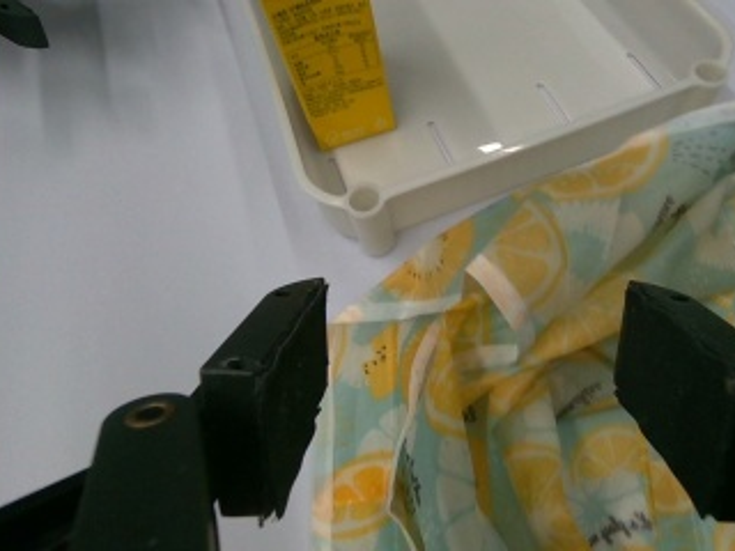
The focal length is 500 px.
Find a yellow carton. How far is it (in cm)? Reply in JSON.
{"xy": [325, 33], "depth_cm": 20.4}
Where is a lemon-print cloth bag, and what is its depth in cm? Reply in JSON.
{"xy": [488, 453], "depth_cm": 14.5}
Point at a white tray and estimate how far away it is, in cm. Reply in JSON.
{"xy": [531, 79], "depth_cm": 27.3}
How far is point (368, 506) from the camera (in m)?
0.18
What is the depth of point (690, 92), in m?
0.22
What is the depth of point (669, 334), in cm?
8.1
